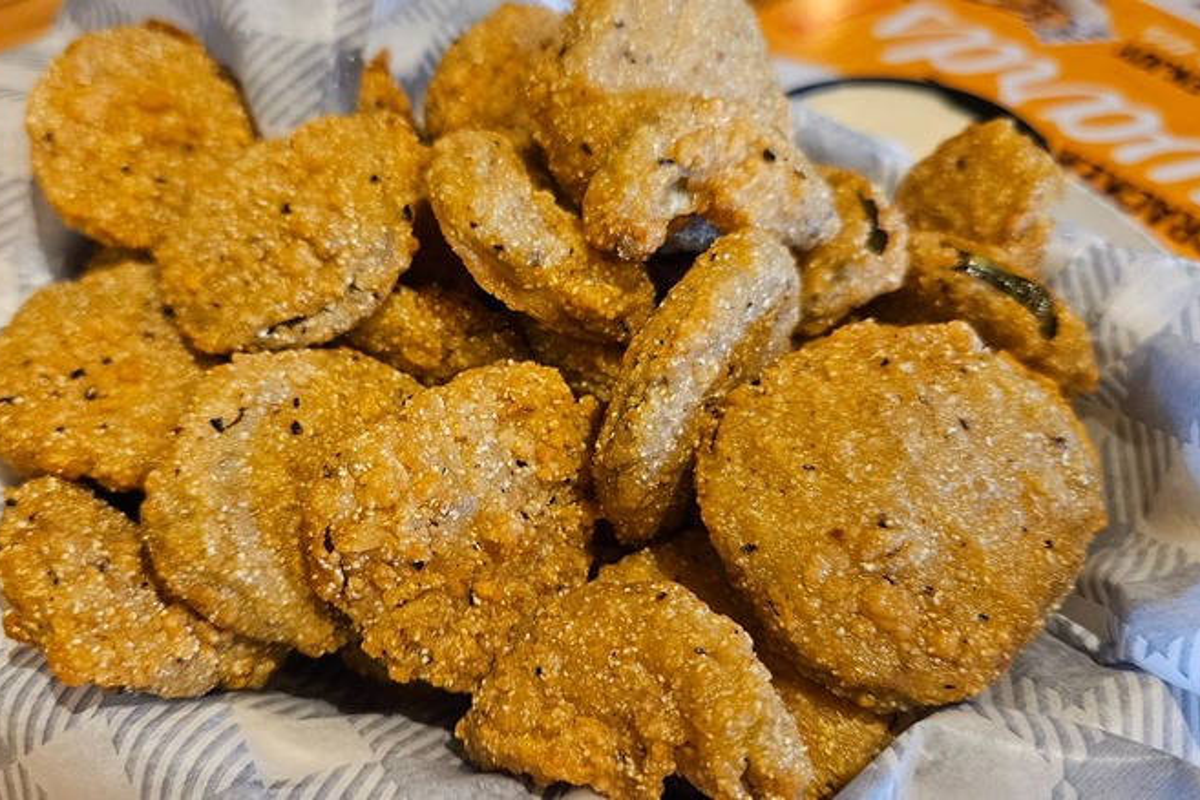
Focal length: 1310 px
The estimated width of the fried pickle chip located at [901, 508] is 0.043m.
